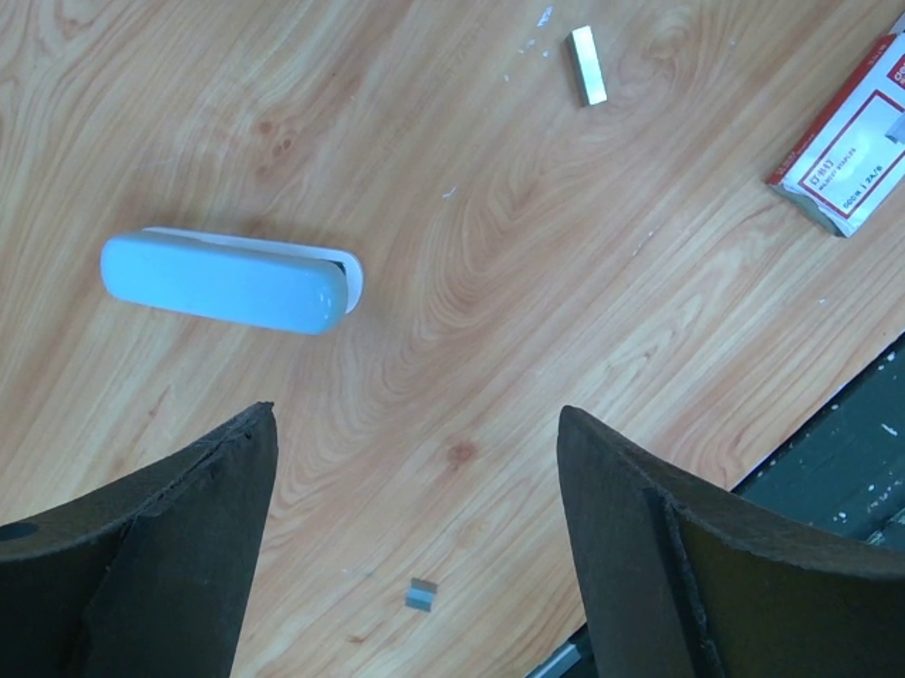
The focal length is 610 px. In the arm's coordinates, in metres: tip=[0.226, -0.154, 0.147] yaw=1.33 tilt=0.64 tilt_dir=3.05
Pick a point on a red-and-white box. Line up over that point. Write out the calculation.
Red-and-white box: pixel (902, 95)
Spot straight below the gripper: (448, 305)
Gap right in the image ≈ 0.174 m
Gap up in the image ≈ 0.092 m
Image right, in the arm's axes = (cos(yaw), sin(yaw)) = (cos(1.33), sin(1.33)) = (0.238, 0.971)
Image up, in the arm's axes = (-sin(yaw), cos(yaw)) = (-0.971, 0.238)
Move = gap right · image right + gap up · image up = 0.174 · (0.238, 0.971) + 0.092 · (-0.971, 0.238) = (-0.048, 0.191) m
New position = tip + move = (0.226, -0.154) + (-0.048, 0.191) = (0.178, 0.037) m
Length of the move = √((-0.048)² + 0.191²) = 0.197 m
Already lined up (within 0.02 m)? 0.197 ≥ 0.02, so no
